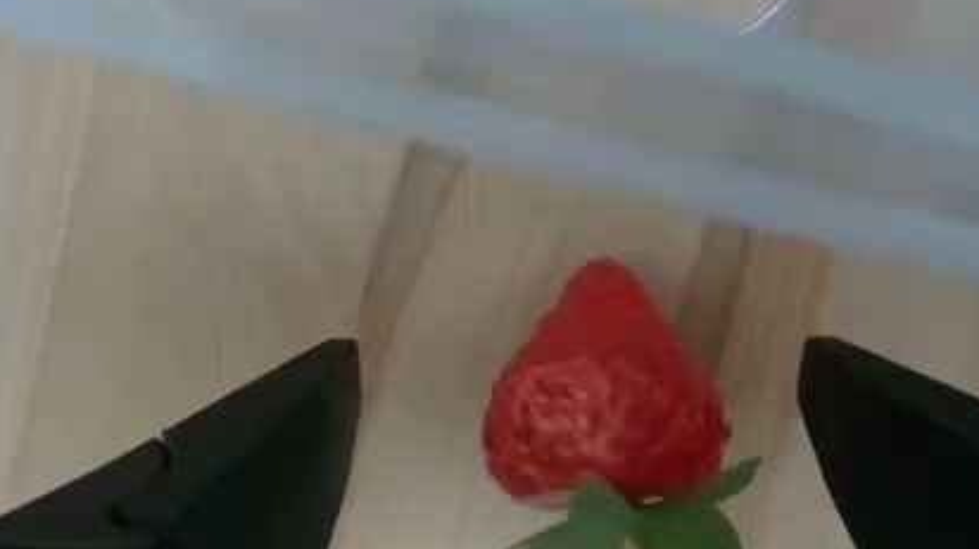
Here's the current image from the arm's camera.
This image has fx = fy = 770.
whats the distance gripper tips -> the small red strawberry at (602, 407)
0.013 metres

